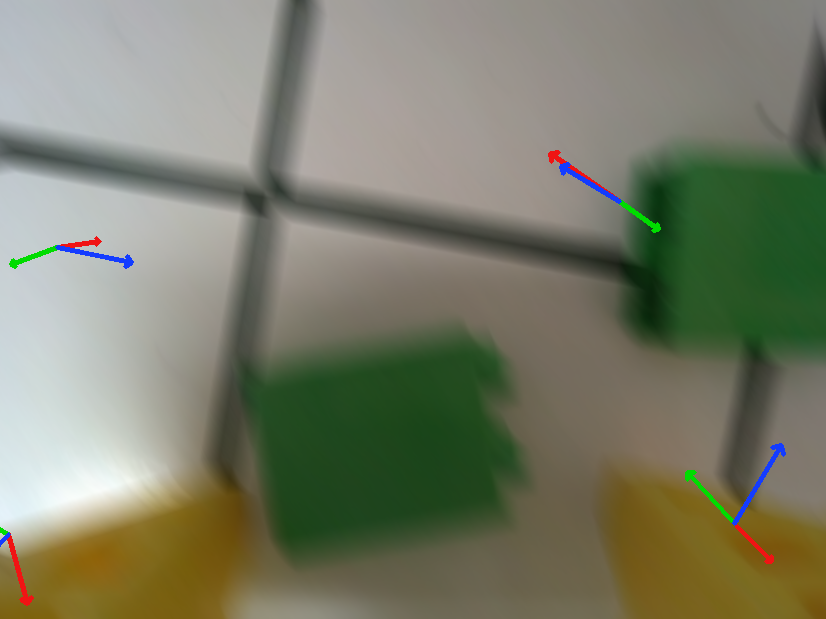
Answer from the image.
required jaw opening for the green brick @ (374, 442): 3.8cm.
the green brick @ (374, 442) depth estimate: 8.3cm.
